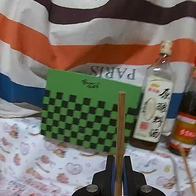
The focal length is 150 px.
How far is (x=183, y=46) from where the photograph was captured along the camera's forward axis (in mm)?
305

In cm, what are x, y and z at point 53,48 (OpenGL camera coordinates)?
(-11.0, 12.4, -34.1)

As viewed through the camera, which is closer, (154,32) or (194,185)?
(194,185)

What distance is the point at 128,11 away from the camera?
29.8 cm

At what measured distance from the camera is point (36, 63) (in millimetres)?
330

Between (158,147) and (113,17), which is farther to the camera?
(158,147)

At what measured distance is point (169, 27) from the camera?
0.339m

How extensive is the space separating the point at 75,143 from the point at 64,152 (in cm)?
4.9

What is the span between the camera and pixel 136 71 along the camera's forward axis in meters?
0.386

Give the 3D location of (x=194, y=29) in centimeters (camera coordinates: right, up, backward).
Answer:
(24.2, 19.7, -30.0)

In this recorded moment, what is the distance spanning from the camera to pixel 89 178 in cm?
29.2

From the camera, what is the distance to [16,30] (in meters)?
0.292

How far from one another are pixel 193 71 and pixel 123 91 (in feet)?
0.654

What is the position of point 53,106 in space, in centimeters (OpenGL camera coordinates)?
(-8.5, -1.5, -26.9)

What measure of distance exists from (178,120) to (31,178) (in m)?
0.396

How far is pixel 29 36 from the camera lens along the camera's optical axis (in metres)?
0.307

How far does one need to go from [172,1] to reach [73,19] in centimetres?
29.0

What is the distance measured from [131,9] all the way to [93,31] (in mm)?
106

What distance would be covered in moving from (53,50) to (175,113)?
0.336 meters

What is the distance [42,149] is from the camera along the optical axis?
0.300m

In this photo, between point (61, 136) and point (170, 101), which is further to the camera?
point (170, 101)
